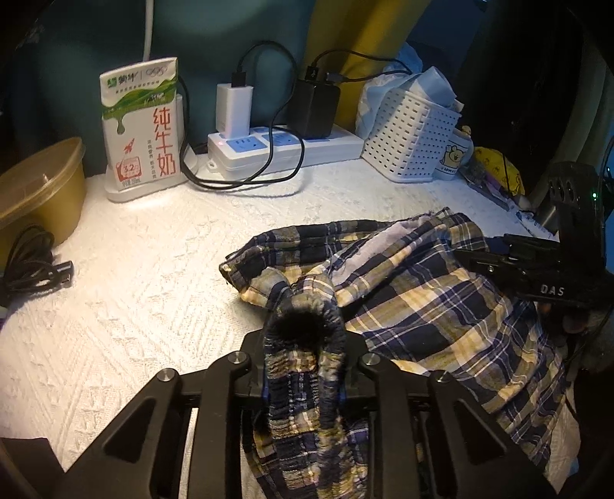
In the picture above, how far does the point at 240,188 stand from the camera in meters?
0.204

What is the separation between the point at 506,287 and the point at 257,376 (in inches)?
7.56

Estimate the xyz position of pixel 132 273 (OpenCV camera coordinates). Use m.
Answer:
(-0.114, 0.013, 0.127)

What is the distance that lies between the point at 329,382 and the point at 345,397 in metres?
0.011

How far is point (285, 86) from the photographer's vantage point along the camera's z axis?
20.8 cm

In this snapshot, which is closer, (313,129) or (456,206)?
(313,129)

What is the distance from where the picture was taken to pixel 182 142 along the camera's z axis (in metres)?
0.193

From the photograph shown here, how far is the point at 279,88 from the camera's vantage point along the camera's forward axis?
208 millimetres

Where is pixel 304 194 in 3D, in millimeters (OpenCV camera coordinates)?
(0, -56, 217)

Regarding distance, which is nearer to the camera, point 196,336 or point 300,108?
point 196,336

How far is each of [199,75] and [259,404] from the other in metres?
0.263

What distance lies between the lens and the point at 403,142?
235mm

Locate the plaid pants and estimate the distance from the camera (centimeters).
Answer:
[415, 292], 13.4 centimeters

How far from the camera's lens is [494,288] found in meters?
0.141

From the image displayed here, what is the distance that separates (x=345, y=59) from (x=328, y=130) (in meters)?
0.099

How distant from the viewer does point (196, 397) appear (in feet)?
0.211

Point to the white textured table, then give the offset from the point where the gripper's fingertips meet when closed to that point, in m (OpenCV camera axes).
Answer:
(154, 276), offset (-0.097, -0.020, -0.001)

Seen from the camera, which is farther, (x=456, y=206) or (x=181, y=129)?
(x=456, y=206)

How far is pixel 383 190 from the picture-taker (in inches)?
9.89
